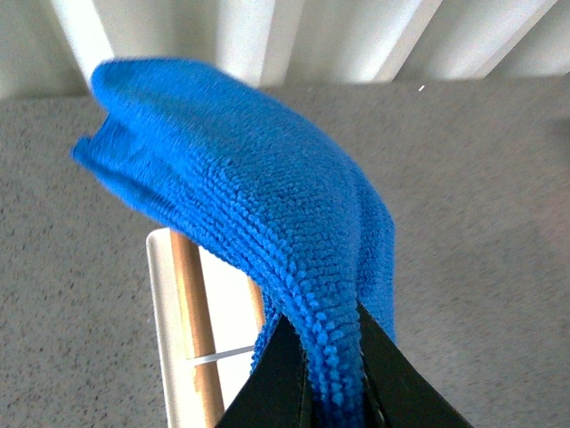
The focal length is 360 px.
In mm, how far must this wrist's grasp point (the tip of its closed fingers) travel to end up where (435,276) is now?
301

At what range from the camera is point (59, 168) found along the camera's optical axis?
0.337 meters

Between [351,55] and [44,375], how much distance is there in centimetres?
45.2

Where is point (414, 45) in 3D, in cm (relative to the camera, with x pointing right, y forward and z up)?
(16.2, 44.0, 21.7)

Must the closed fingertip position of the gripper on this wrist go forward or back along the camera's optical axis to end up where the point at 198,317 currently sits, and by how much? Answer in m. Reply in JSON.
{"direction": "forward", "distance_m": 0.070}

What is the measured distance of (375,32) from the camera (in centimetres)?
40.2

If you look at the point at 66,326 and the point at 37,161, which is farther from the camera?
the point at 37,161

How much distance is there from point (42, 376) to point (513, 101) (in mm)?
627

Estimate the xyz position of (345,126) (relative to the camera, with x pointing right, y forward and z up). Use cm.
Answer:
(7.2, 42.3, 11.2)

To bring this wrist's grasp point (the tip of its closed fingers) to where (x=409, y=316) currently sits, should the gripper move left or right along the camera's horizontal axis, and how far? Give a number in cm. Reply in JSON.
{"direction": "right", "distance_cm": 11.1}

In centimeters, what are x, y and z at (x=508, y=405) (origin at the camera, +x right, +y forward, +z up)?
(20.5, 32.2, -17.0)

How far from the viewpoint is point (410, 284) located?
13.89 inches

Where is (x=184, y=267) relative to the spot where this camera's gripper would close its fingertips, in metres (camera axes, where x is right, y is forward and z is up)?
(-0.060, 0.079, -0.003)

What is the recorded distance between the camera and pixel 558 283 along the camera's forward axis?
1.262 ft

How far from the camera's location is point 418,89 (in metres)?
0.473

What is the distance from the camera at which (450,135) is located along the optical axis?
1.469 ft

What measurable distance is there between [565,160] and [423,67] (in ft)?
0.740

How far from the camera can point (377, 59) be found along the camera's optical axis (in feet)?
1.410

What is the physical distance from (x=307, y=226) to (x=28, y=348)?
0.973 feet

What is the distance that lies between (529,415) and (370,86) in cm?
39.4

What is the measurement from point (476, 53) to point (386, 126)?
164mm

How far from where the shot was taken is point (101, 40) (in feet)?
1.034

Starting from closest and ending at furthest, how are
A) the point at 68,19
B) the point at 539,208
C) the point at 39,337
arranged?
the point at 39,337, the point at 68,19, the point at 539,208

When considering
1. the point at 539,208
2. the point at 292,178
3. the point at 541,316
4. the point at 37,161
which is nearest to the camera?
the point at 292,178

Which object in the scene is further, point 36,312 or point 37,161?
point 37,161

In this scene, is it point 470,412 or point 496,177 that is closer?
point 470,412

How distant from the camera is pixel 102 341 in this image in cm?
28.3
